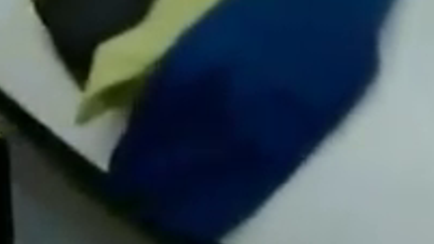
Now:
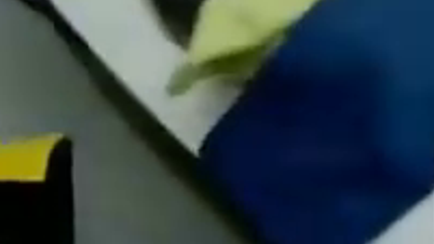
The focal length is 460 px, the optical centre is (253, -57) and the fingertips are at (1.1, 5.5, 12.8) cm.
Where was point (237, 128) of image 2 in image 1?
[134, 143]
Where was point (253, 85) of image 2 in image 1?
[139, 107]
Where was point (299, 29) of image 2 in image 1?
[167, 60]
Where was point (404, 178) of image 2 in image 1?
[270, 163]
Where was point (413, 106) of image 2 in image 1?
[268, 108]
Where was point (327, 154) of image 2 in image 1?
[202, 152]
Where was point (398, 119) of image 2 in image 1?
[257, 119]
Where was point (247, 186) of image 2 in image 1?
[147, 188]
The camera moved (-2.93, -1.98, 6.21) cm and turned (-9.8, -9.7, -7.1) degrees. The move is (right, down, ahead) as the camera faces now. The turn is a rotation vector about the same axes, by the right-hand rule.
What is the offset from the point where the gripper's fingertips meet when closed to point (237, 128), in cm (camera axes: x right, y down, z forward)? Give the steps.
Match in image 1: (134, 143)
Lens distortion: too large to triangulate
Depth ≈ 19.1 cm
Right of the camera ≈ -0.7 cm
Down from the camera ≈ 8.1 cm
Offset = (right, down, depth) − fingertips = (-0.7, 8.1, 19.1) − (1.1, 5.5, 12.8) = (-1.8, 2.6, 6.3) cm
Between the fingers? no
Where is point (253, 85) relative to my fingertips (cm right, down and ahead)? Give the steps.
Match in image 1: (139, 107)
Lens distortion: too large to triangulate
Depth ≈ 19.3 cm
Right of the camera = (x − centre x) × depth / focal length = (253 − 253) × 19.3 / 460 = 0.0 cm
Down from the camera = (y − centre y) × depth / focal length = (85 − (-57)) × 19.3 / 460 = 6.0 cm
Offset = (right, down, depth) − fingertips = (0.0, 6.0, 19.3) − (1.1, 5.5, 12.8) = (-1.1, 0.5, 6.5) cm
Between the fingers? no
